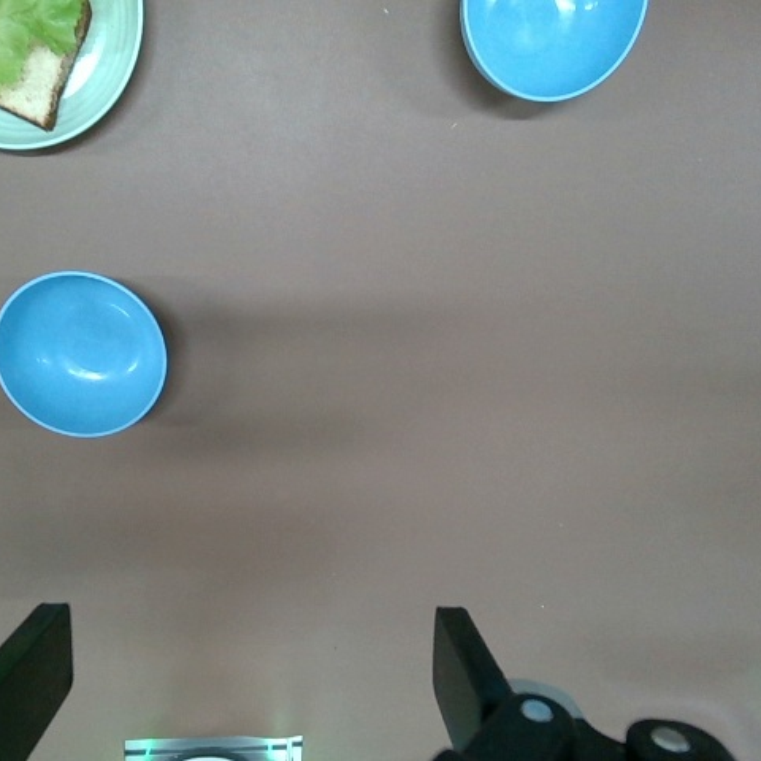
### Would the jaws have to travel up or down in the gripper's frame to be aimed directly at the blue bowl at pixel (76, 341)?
up

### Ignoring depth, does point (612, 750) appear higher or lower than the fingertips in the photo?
lower

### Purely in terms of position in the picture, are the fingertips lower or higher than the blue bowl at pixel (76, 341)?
lower

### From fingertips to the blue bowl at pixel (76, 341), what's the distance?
41.2 centimeters

